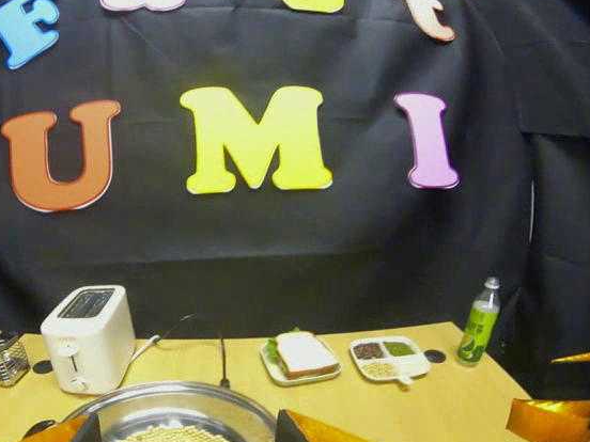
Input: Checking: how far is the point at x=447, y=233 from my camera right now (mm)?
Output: The z-distance from the camera to the point at x=447, y=233 is 883 millimetres.
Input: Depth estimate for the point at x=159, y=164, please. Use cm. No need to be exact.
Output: The estimated depth of the point at x=159, y=164 from the camera is 71 centimetres.
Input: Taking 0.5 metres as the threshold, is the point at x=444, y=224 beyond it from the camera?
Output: yep
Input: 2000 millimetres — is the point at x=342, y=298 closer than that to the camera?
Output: yep
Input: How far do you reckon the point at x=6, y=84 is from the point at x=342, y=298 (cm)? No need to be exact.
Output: In the real scene, the point at x=6, y=84 and the point at x=342, y=298 are separated by 106 centimetres, point to point.
